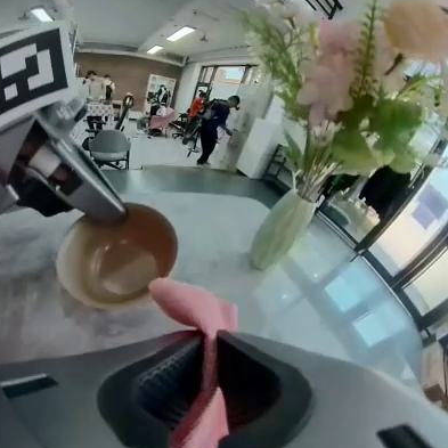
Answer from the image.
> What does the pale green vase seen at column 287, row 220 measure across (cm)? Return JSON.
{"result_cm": 4.7}
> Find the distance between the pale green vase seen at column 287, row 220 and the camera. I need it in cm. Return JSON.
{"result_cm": 18.9}
